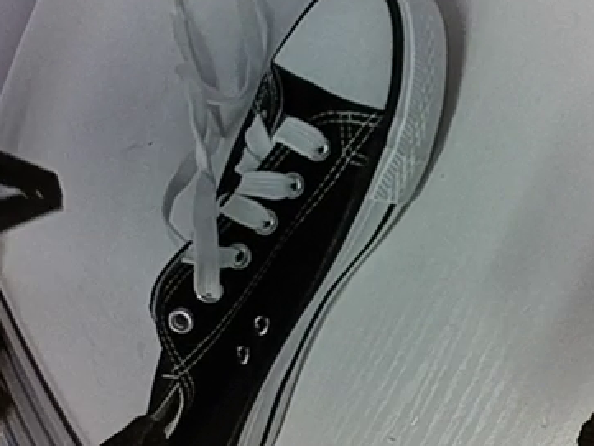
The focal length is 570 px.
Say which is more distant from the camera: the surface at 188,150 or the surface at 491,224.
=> surface at 188,150
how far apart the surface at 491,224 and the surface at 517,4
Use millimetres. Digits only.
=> 89
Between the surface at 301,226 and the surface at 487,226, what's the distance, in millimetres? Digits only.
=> 70
